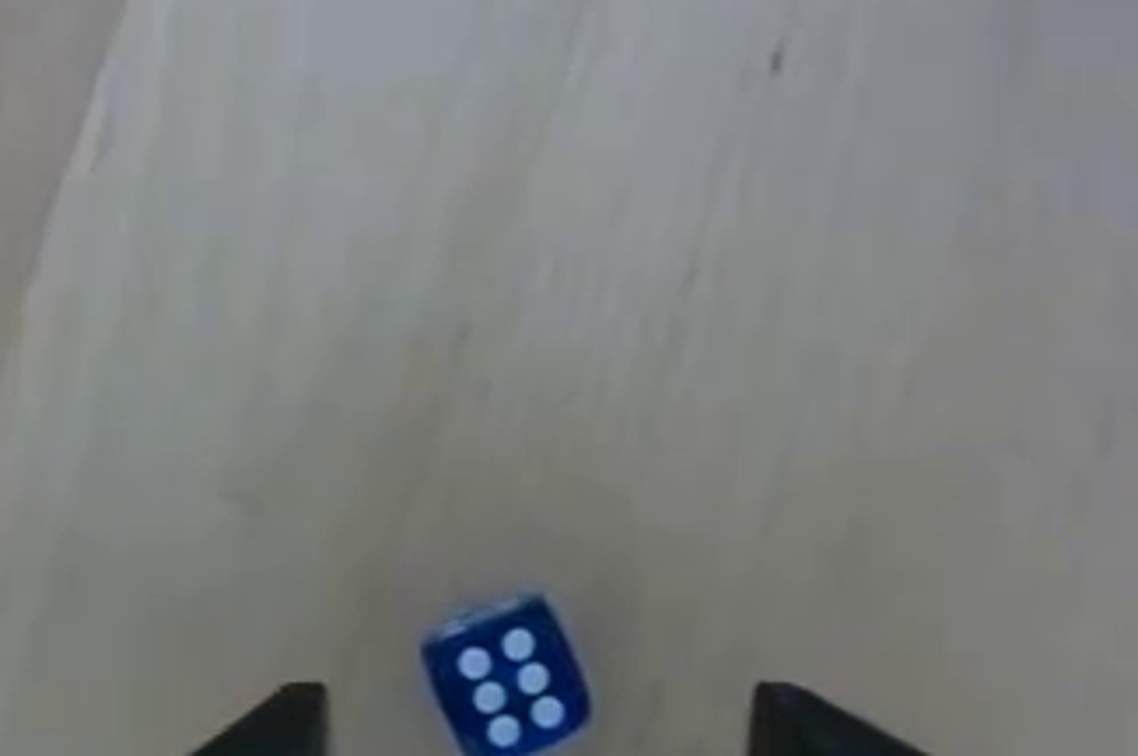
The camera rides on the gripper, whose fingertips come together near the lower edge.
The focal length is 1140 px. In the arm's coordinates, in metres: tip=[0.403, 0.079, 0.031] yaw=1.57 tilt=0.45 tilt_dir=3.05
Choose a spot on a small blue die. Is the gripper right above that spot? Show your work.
Small blue die: at (495, 652)
Where the gripper would land: (515, 730)
Offset right in the picture ≈ -0.002 m
Offset up in the picture ≈ 0.009 m
Picture right, in the arm's axes = (cos(yaw), sin(yaw)) = (cos(1.57), sin(1.57)) = (0.001, 1.000)
Picture up, in the arm's axes = (-sin(yaw), cos(yaw)) = (-1.000, 0.001)
Move = offset right · picture right + offset up · picture up = -0.002 · (0.001, 1.000) + 0.009 · (-1.000, 0.001) = (-0.009, -0.002) m
Target = tip + move = (0.403, 0.079) + (-0.009, -0.002) = (0.394, 0.077) m
Distance to move = √((-0.009)² + (-0.002)²) = 0.009 m
Lined up (within 0.02 m)? 0.009 < 0.02, so yes
